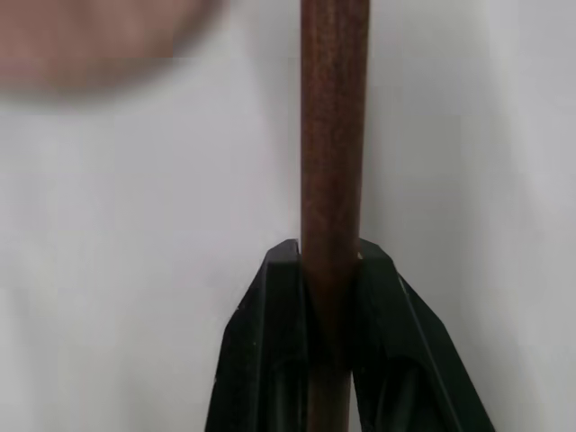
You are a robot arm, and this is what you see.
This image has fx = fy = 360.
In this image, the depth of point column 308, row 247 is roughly 3 inches.
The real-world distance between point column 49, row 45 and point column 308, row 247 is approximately 6 inches.
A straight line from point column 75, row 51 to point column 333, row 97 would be 5 inches long.
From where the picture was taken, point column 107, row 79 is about 6 inches away.
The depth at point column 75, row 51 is 6 inches.
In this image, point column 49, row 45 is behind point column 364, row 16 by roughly 3 inches.
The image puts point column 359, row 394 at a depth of 3 inches.
